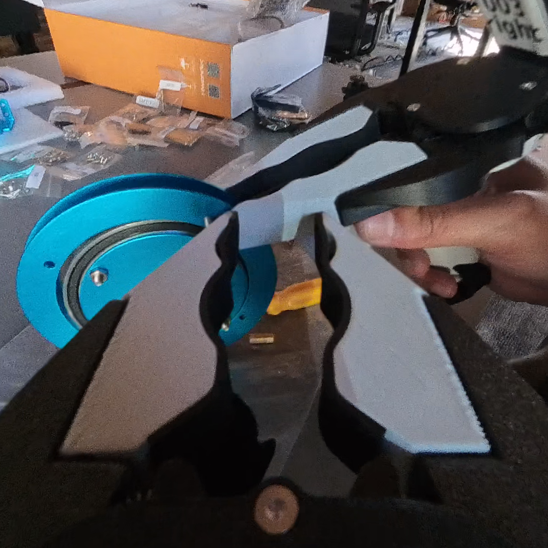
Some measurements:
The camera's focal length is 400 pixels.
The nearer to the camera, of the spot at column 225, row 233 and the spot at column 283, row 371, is the spot at column 225, row 233.
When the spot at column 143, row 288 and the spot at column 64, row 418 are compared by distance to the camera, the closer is the spot at column 64, row 418.
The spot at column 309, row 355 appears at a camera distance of 9.9 inches.
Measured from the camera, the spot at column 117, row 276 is 7.1 inches away.
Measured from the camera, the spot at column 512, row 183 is 7.4 inches away.
